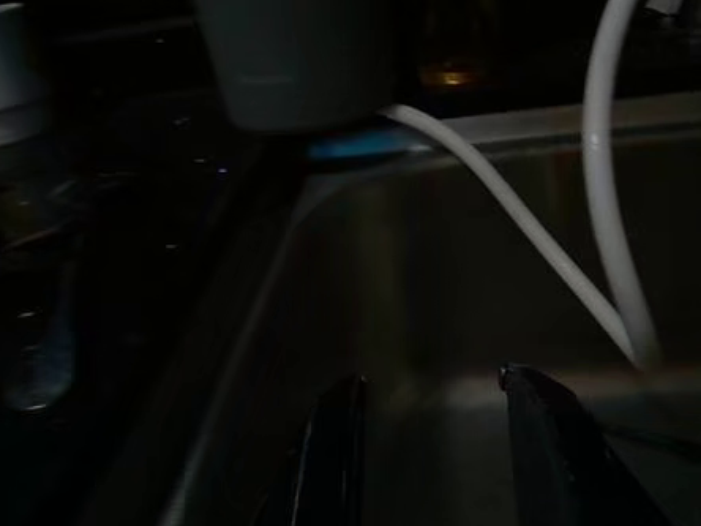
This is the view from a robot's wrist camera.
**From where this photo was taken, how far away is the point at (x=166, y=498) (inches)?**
7.2

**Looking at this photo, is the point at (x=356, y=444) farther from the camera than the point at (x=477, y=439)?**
no

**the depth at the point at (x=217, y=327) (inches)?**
9.7

